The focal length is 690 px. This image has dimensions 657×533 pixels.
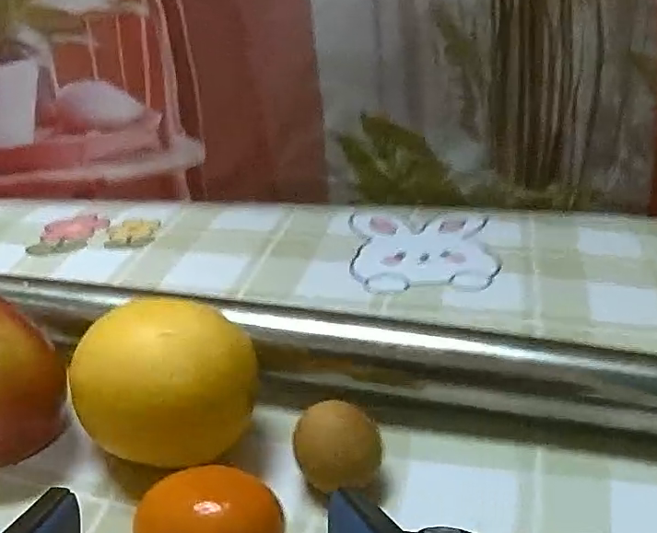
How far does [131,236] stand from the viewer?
36.9 centimetres

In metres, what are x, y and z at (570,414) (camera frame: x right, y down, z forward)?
(0.079, 0.045, 0.207)

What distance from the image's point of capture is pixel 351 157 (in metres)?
0.584

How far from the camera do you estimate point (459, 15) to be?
0.507 metres

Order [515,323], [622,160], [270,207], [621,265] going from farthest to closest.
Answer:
[622,160], [270,207], [621,265], [515,323]

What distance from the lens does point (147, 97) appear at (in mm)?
582

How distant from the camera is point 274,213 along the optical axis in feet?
1.261

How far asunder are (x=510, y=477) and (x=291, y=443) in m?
0.072

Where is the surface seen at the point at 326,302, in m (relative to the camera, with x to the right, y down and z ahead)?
(-0.001, 0.015, 0.296)

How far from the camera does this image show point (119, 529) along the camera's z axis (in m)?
0.190

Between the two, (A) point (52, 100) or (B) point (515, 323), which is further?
(A) point (52, 100)

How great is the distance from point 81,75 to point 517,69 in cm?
37.4

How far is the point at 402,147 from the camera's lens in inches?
22.48

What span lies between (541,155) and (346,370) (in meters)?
0.386

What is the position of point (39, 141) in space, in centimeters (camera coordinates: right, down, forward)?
(-27.2, -12.5, 61.1)

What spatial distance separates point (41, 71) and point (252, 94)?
0.651 feet

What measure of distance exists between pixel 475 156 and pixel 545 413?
382mm

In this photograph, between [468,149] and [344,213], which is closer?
[344,213]

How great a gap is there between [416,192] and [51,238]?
0.319 m

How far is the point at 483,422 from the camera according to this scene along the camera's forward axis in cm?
22.2

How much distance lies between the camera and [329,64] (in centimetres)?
54.6

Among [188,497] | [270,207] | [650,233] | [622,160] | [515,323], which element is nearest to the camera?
[188,497]

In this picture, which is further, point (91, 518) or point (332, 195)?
point (332, 195)
